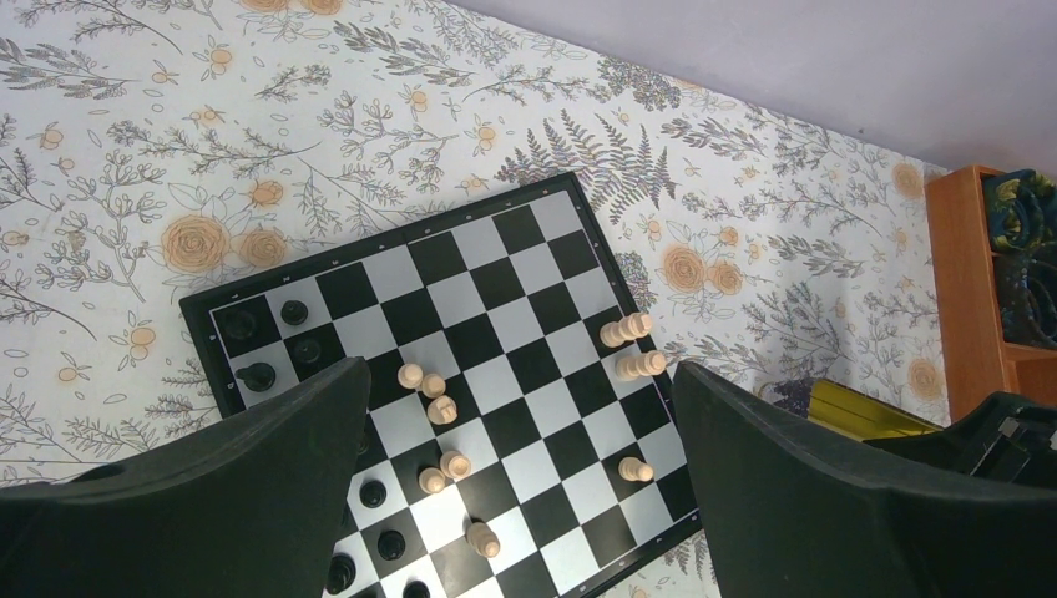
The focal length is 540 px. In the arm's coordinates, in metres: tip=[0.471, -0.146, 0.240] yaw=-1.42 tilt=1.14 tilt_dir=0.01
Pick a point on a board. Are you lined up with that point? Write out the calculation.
Board: pixel (479, 293)
Going straight down, the gripper lands at: (436, 409)
Error right in the picture: about 0.028 m
Error up in the picture: about 0.081 m
Picture right, in the arm's axes = (cos(yaw), sin(yaw)) = (cos(-1.42), sin(-1.42)) = (0.150, -0.989)
Picture up, in the arm's axes = (-sin(yaw), cos(yaw)) = (0.989, 0.150)
Move = error right * picture right + error up * picture up = 0.028 * (0.150, -0.989) + 0.081 * (0.989, 0.150) = (0.084, -0.016) m
Goal = tip + move = (0.471, -0.146) + (0.084, -0.016) = (0.555, -0.162) m
Length of the move = sqrt(0.084^2 + (-0.016)^2) = 0.086 m
Lined up (within 0.02 m)? 0.086 >= 0.02, so no
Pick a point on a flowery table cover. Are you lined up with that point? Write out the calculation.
Flowery table cover: pixel (232, 133)
Going straight down, the gripper lands at: (436, 409)
Error right in the picture: about -0.144 m
Error up in the picture: about 0.185 m
Picture right, in the arm's axes = (cos(yaw), sin(yaw)) = (cos(-1.42), sin(-1.42)) = (0.150, -0.989)
Picture up, in the arm's axes = (-sin(yaw), cos(yaw)) = (0.989, 0.150)
Move = error right * picture right + error up * picture up = -0.144 * (0.150, -0.989) + 0.185 * (0.989, 0.150) = (0.161, 0.170) m
Goal = tip + move = (0.471, -0.146) + (0.161, 0.170) = (0.632, 0.024) m
Length of the move = sqrt(0.161^2 + 0.170^2) = 0.234 m
Lined up (within 0.02 m)? 0.234 >= 0.02, so no
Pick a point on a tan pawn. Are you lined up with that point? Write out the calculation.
Tan pawn: pixel (636, 472)
Going straight down, the gripper lands at: (436, 409)
Error right in the picture: about 0.139 m
Error up in the picture: about -0.039 m
Picture right, in the arm's axes = (cos(yaw), sin(yaw)) = (cos(-1.42), sin(-1.42)) = (0.150, -0.989)
Picture up, in the arm's axes = (-sin(yaw), cos(yaw)) = (0.989, 0.150)
Move = error right * picture right + error up * picture up = 0.139 * (0.150, -0.989) + (-0.039) * (0.989, 0.150) = (-0.018, -0.143) m
Goal = tip + move = (0.471, -0.146) + (-0.018, -0.143) = (0.453, -0.289) m
Length of the move = sqrt((-0.018)^2 + (-0.143)^2) = 0.144 m
Lined up (within 0.02 m)? 0.144 >= 0.02, so no
